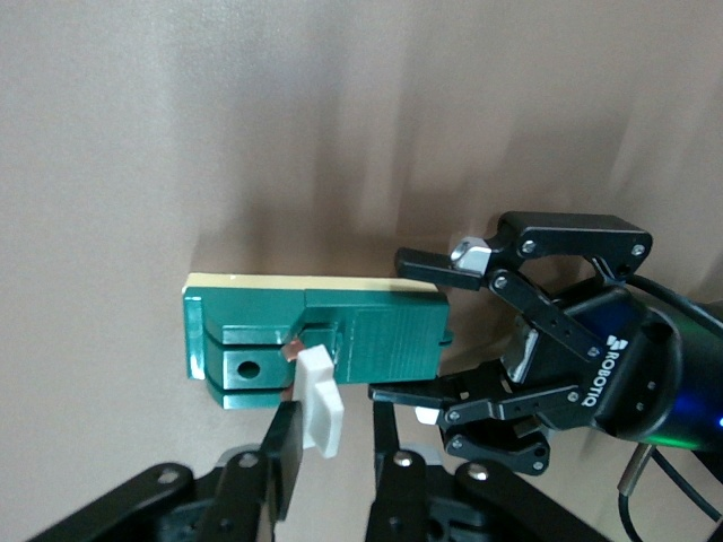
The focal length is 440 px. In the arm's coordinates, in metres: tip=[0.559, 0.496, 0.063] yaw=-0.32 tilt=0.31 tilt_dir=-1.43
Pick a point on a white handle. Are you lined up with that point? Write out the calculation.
White handle: pixel (319, 399)
Where the gripper would land: (335, 431)
Gap right in the picture ≈ -0.006 m
Gap up in the picture ≈ 0.020 m
Picture right, in the arm's axes = (cos(yaw), sin(yaw)) = (cos(-0.32), sin(-0.32)) = (0.949, -0.315)
Picture up, in the arm's axes = (-sin(yaw), cos(yaw)) = (0.315, 0.949)
Move = gap right · picture right + gap up · picture up = -0.006 · (0.949, -0.315) + 0.020 · (0.315, 0.949) = (0.001, 0.021) m
New position = tip + move = (0.559, 0.496) + (0.001, 0.021) = (0.560, 0.517) m
Distance to move = √(0.001² + 0.021²) = 0.021 m
Lined up (within 0.02 m)? 0.021 ≥ 0.02, so no
